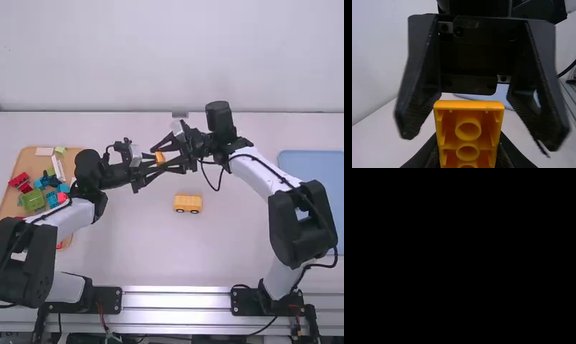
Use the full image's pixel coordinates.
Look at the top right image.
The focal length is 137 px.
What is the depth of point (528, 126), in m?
0.07
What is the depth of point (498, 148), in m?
0.07
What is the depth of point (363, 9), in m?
0.38
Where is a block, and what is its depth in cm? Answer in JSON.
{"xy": [469, 105], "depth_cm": 6.8}
